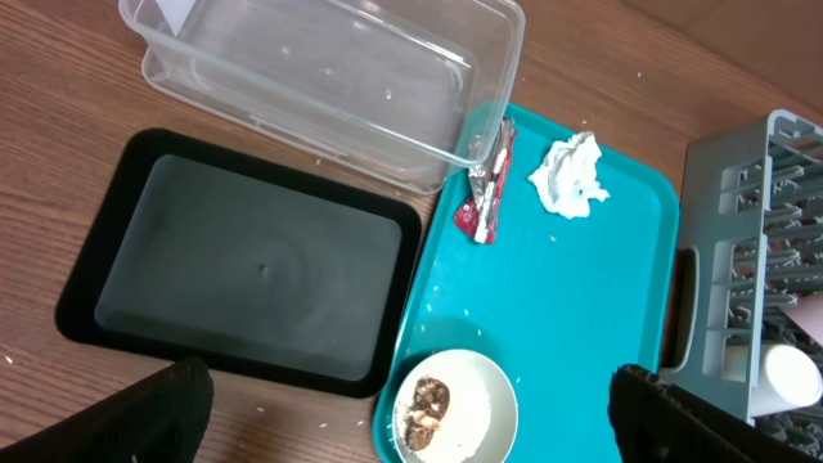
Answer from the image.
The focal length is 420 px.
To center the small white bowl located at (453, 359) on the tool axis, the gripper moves 4.0cm right and 21.7cm down.
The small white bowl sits 40.6cm from the camera.
